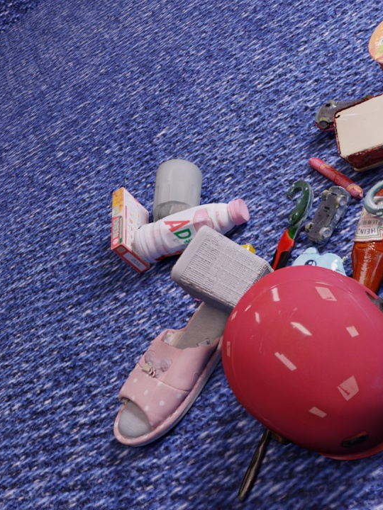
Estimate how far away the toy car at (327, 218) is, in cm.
96.0
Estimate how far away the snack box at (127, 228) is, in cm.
116.7
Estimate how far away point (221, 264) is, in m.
0.856
